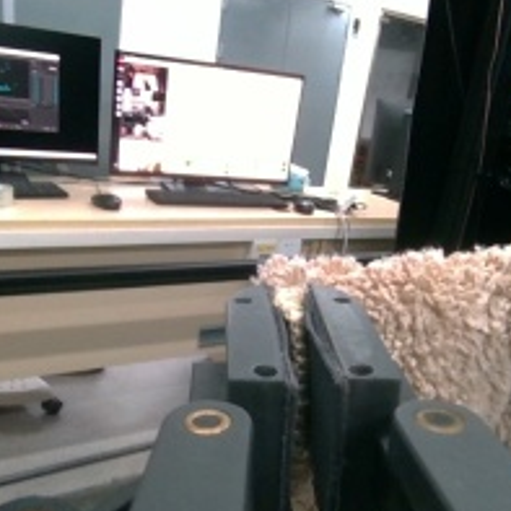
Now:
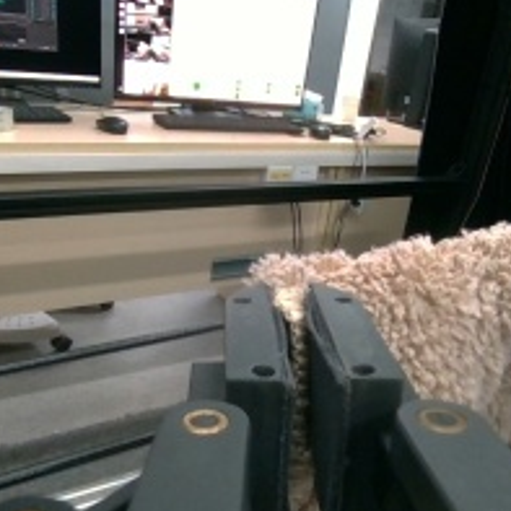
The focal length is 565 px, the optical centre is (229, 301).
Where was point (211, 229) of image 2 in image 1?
[199, 298]
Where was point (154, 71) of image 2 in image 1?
[148, 149]
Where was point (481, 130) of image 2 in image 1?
[452, 210]
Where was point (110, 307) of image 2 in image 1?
[101, 372]
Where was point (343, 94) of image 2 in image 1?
[332, 166]
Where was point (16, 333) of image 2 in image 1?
[8, 395]
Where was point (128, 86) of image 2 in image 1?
[123, 163]
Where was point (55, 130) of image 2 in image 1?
[53, 206]
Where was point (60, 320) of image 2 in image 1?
[52, 383]
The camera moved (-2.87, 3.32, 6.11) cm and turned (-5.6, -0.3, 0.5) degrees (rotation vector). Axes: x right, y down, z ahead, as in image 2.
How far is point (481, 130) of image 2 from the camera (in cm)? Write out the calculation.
Same point in image 1: (452, 210)
Lens distortion: small
Without the rotation = (452, 210) rotated by (5.6, 0.3, -0.5) degrees = (459, 150)
Parallax in x = 459 - 481 = -22 px
Pixels from centre = 459 - 229 = 230 px
Depth = (focal length * move right - pixels from centre * move ahead) / parallax = (565 * (-2.87) - 230 * 6.11) / (-22) = (-1621.55 - 1405.3) / (-22) = -3026.85 / (-22) = 137.6 cm
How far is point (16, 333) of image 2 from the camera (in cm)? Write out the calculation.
Same point in image 1: (8, 395)
Lens distortion: small
Without the rotation = (8, 395) rotated by (5.6, 0.3, -0.5) degrees = (14, 341)
Parallax in y = 341 - 333 = 8 px, too small to triangulate
Depth by eye: about 171.8 cm
